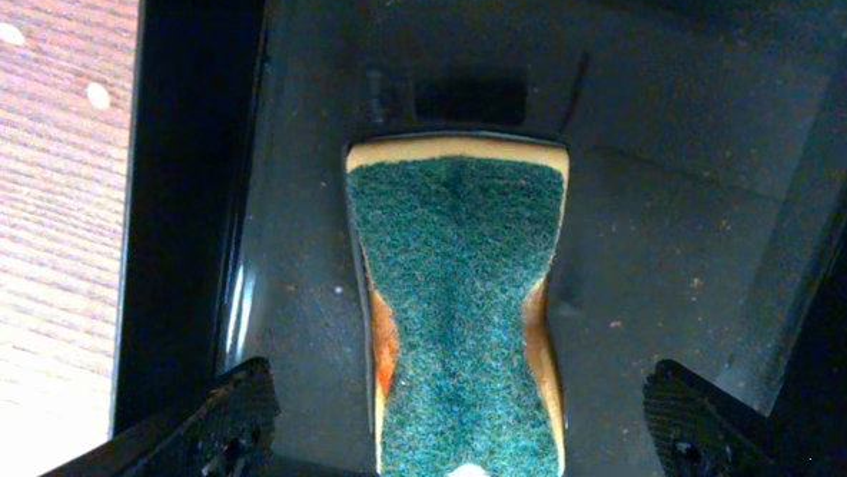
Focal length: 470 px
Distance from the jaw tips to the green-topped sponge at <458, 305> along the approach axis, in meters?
0.022

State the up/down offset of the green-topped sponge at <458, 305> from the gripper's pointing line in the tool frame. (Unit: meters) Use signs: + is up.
0.004

